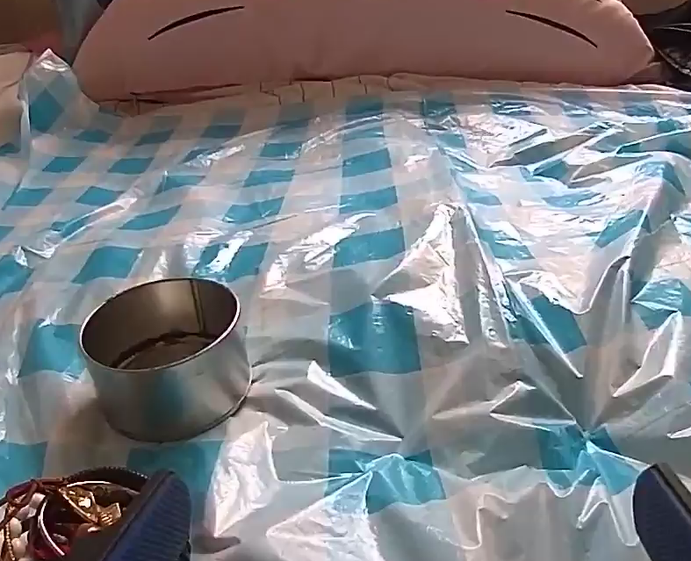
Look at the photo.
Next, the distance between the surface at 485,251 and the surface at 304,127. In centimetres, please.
48.5 cm
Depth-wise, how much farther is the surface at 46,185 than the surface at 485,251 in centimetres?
27.9 cm
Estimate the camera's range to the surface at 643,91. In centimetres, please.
79.4 cm
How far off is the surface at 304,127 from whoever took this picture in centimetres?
78.1 cm
